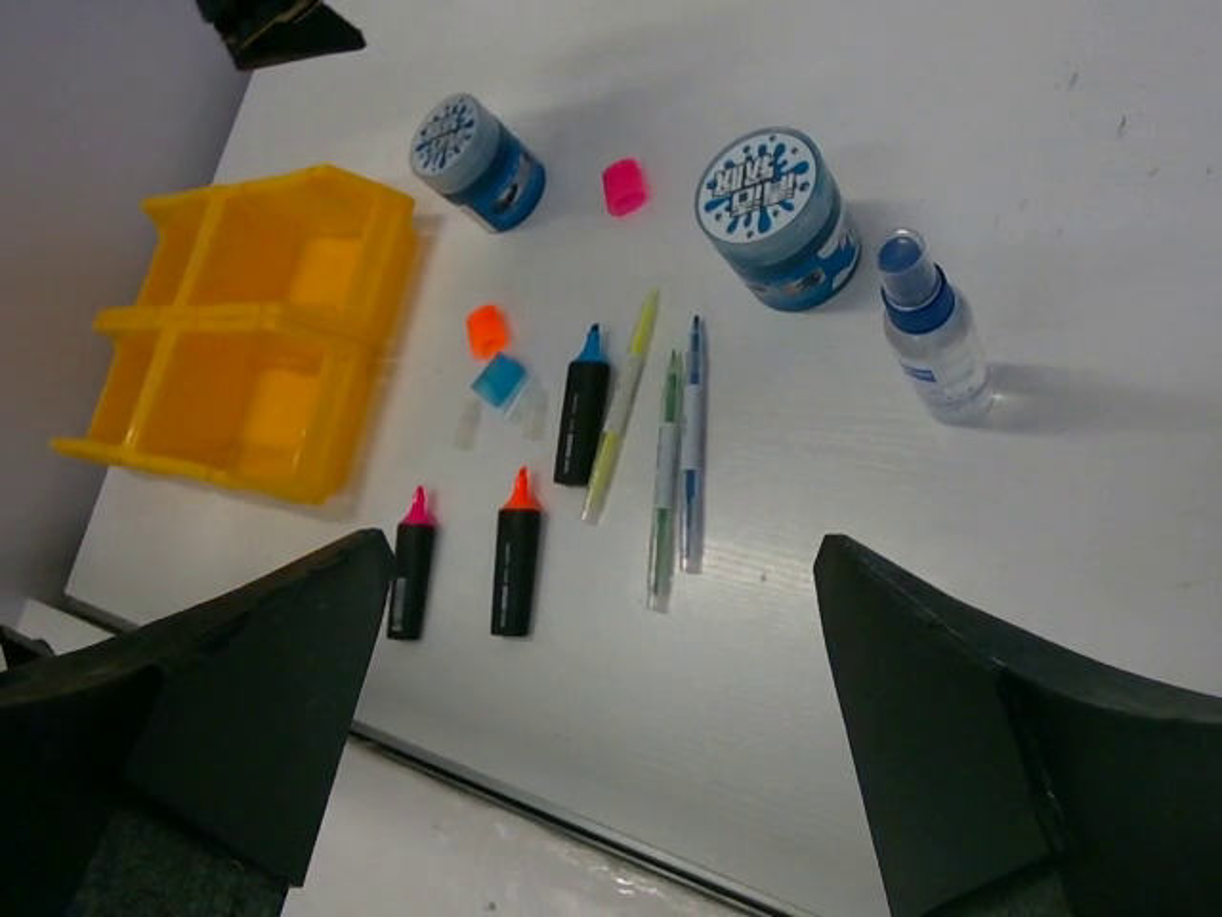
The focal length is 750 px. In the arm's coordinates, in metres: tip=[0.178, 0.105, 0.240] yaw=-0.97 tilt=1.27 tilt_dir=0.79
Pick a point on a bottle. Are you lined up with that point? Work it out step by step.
Bottle: pixel (930, 329)
Spot straight below the gripper: (885, 646)
Offset right in the image: about 0.050 m
Offset up in the image: about 0.099 m
Image right, in the arm's axes = (cos(yaw), sin(yaw)) = (cos(-0.97), sin(-0.97)) = (0.565, -0.825)
Image up, in the arm's axes = (-sin(yaw), cos(yaw)) = (0.825, 0.565)
Move = offset right * image right + offset up * image up = 0.050 * (0.565, -0.825) + 0.099 * (0.825, 0.565) = (0.110, 0.015) m
New position = tip + move = (0.178, 0.105) + (0.110, 0.015) = (0.288, 0.120) m
Length of the move = sqrt(0.110^2 + 0.015^2) = 0.111 m
Lined up (within 0.02 m)? 0.111 >= 0.02, so no
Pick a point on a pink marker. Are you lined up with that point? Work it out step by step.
Pink marker: pixel (417, 530)
Spot straight below the gripper: (885, 646)
Offset right in the image: about -0.278 m
Offset up in the image: about 0.085 m
Image right, in the arm's axes = (cos(yaw), sin(yaw)) = (cos(-0.97), sin(-0.97)) = (0.565, -0.825)
Image up, in the arm's axes = (-sin(yaw), cos(yaw)) = (0.825, 0.565)
Move = offset right * image right + offset up * image up = -0.278 * (0.565, -0.825) + 0.085 * (0.825, 0.565) = (-0.087, 0.277) m
New position = tip + move = (0.178, 0.105) + (-0.087, 0.277) = (0.091, 0.382) m
Length of the move = sqrt((-0.087)^2 + 0.277^2) = 0.290 m
Lined up (within 0.02 m)? 0.290 >= 0.02, so no
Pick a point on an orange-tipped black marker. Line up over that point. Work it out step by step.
Orange-tipped black marker: pixel (520, 520)
Spot straight below the gripper: (885, 646)
Offset right in the image: about -0.195 m
Offset up in the image: about 0.080 m
Image right, in the arm's axes = (cos(yaw), sin(yaw)) = (cos(-0.97), sin(-0.97)) = (0.565, -0.825)
Image up, in the arm's axes = (-sin(yaw), cos(yaw)) = (0.825, 0.565)
Move = offset right * image right + offset up * image up = -0.195 * (0.565, -0.825) + 0.080 * (0.825, 0.565) = (-0.044, 0.206) m
New position = tip + move = (0.178, 0.105) + (-0.044, 0.206) = (0.134, 0.311) m
Length of the move = sqrt((-0.044)^2 + 0.206^2) = 0.211 m
Lined up already (within 0.02 m)? 0.211 >= 0.02, so no
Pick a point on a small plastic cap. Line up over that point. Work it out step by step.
Small plastic cap: pixel (625, 190)
Spot straight below the gripper: (885, 646)
Offset right in the image: about -0.124 m
Offset up in the image: about 0.285 m
Image right, in the arm's axes = (cos(yaw), sin(yaw)) = (cos(-0.97), sin(-0.97)) = (0.565, -0.825)
Image up, in the arm's axes = (-sin(yaw), cos(yaw)) = (0.825, 0.565)
Move = offset right * image right + offset up * image up = -0.124 * (0.565, -0.825) + 0.285 * (0.825, 0.565) = (0.165, 0.263) m
New position = tip + move = (0.178, 0.105) + (0.165, 0.263) = (0.343, 0.368) m
Length of the move = sqrt(0.165^2 + 0.263^2) = 0.310 m
Lined up already (within 0.02 m)? 0.310 >= 0.02, so no
